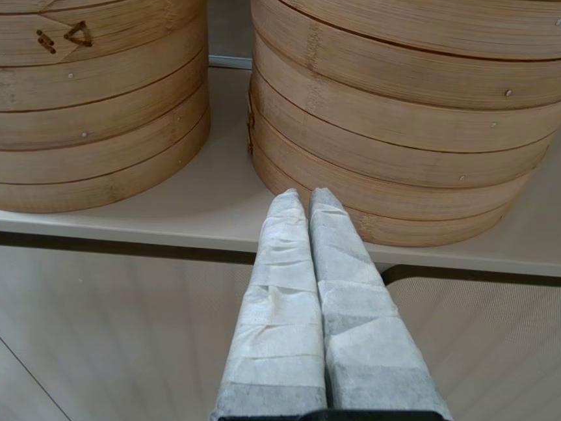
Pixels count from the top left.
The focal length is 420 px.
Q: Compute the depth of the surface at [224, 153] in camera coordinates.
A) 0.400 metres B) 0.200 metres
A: A) 0.400 metres
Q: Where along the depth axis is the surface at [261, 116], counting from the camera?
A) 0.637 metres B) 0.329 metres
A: B) 0.329 metres
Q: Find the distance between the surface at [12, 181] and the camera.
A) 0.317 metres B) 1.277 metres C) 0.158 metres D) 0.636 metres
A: A) 0.317 metres
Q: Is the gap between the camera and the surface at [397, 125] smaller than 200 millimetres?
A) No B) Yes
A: A) No
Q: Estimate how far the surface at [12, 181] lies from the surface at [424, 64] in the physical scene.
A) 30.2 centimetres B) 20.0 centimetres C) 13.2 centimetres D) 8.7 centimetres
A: A) 30.2 centimetres
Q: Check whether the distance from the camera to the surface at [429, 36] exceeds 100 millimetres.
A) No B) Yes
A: B) Yes
